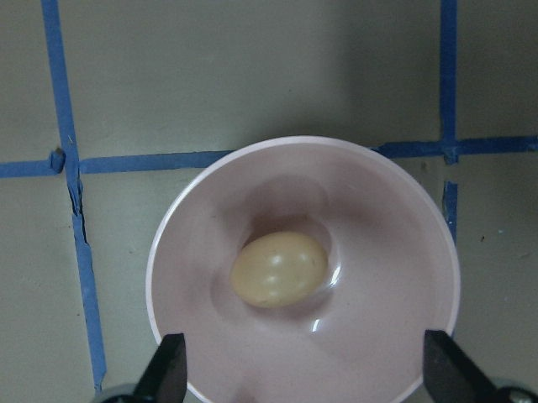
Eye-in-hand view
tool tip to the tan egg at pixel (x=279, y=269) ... 61 mm
